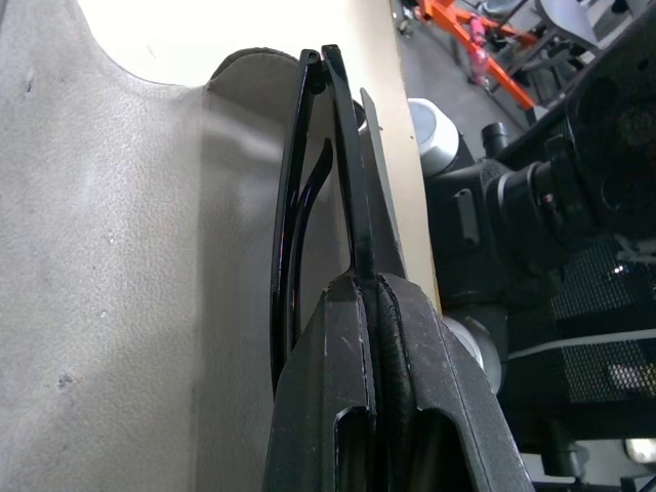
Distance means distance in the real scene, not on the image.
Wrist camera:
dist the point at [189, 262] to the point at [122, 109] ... 2.0 inches
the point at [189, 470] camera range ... 3.6 inches
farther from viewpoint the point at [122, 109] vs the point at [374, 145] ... The point at [374, 145]
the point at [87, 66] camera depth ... 4.5 inches
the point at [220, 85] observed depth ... 5.4 inches
